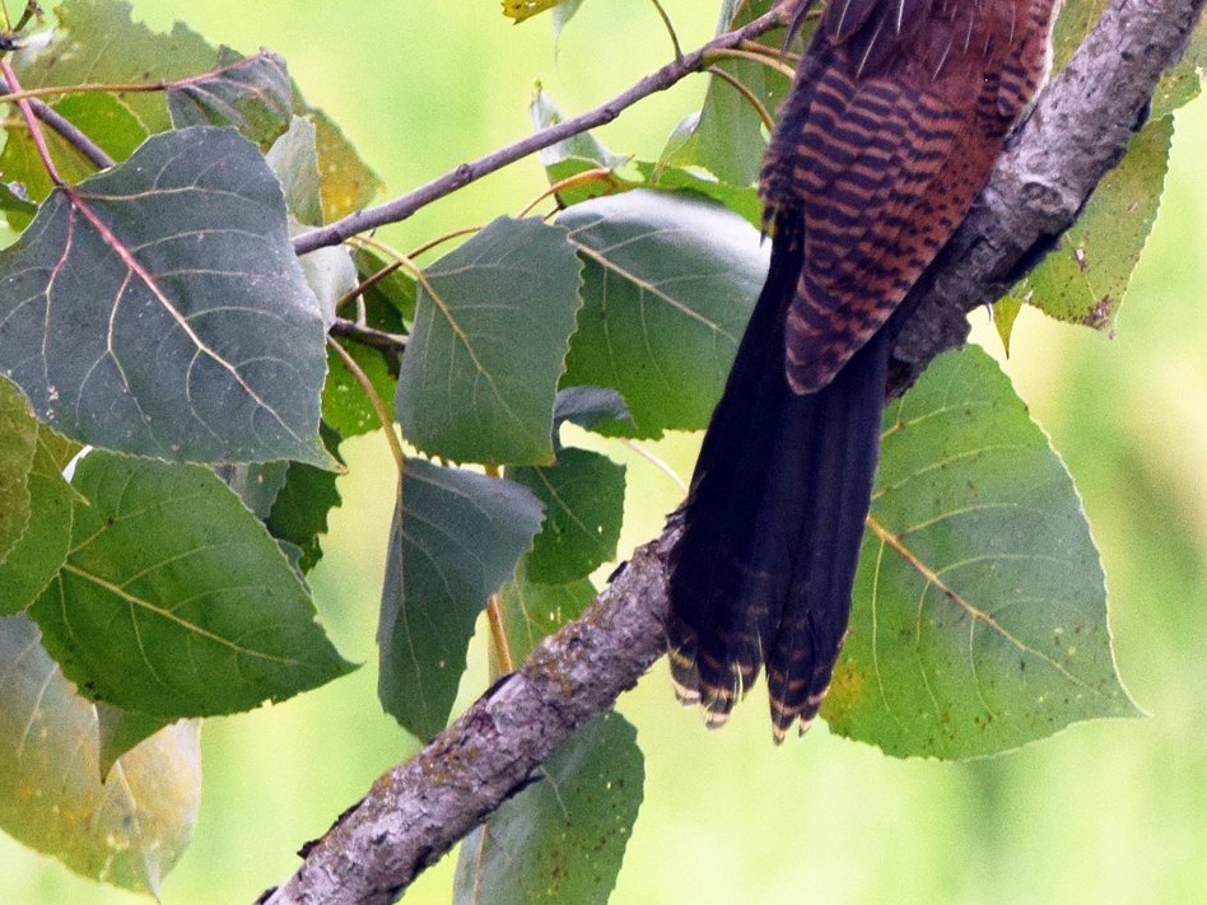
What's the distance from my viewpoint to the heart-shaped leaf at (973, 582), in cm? 84.4 cm
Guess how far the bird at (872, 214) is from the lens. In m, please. 0.962 m
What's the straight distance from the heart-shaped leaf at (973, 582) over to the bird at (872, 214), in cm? 15.7 cm
